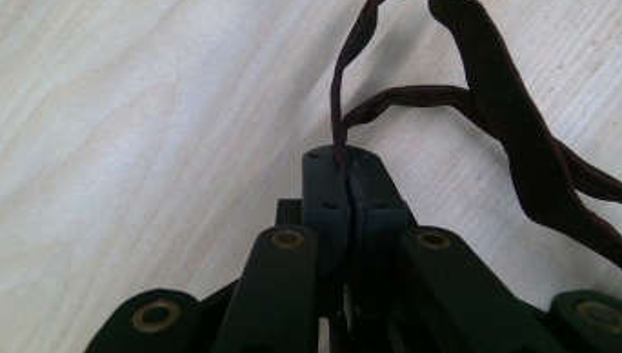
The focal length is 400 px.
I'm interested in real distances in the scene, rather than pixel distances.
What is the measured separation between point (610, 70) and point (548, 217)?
0.164ft

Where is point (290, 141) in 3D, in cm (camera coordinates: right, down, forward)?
(-0.6, -1.0, 11.5)

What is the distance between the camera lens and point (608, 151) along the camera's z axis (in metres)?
0.11

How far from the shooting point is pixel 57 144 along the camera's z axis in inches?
4.61

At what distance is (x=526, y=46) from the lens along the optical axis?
11.3cm

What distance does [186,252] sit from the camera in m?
0.12

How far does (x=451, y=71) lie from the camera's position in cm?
11.3

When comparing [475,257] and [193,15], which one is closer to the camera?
[475,257]

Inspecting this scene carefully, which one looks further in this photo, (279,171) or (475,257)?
(279,171)

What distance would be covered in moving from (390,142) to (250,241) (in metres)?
0.05

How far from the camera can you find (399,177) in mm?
114

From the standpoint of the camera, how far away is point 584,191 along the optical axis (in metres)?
0.11

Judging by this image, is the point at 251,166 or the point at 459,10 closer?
the point at 459,10

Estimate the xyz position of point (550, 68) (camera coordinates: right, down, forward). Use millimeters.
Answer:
(68, -31, 112)

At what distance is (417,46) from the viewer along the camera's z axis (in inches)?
4.46

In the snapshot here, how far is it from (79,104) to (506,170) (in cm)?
12.7

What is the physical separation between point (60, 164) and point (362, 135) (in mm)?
90

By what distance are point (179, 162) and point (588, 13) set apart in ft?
0.41

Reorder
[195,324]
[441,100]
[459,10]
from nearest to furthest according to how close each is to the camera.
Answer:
[195,324] < [459,10] < [441,100]

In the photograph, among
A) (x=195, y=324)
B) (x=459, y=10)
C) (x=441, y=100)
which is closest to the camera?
(x=195, y=324)

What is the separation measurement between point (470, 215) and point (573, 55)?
54mm

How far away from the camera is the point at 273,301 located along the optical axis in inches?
2.36

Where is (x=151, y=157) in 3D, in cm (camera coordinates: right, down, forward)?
(-4.7, -0.6, 11.6)
